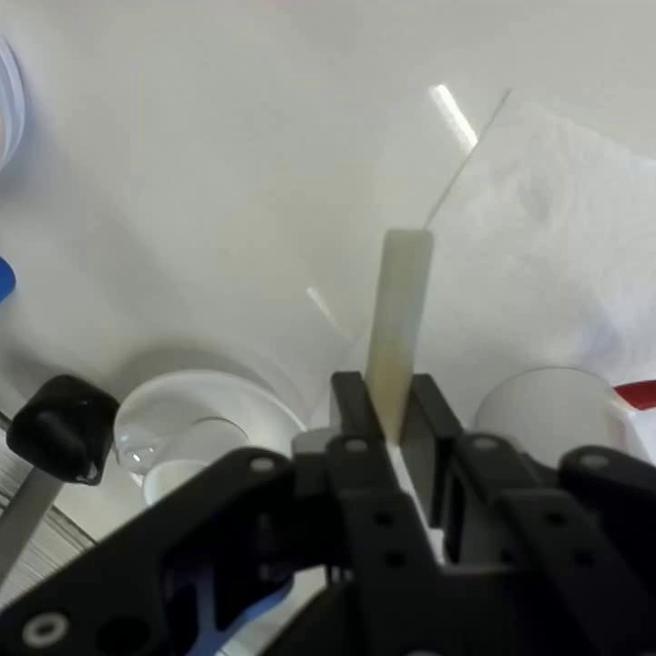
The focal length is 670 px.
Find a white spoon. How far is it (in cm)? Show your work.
Pixel: (404, 301)
Edge pixels: (371, 332), (417, 339)
Size in the image = √((417 - 371)² + (339 - 332)²) = 47 px
Actual size ≈ 1.1 cm
Distance = focal length · actual size / size in the image = 670 · 1.1 / 47 = 15.7 cm
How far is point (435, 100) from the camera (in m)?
0.275
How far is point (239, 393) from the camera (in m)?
0.368
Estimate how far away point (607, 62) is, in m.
0.253
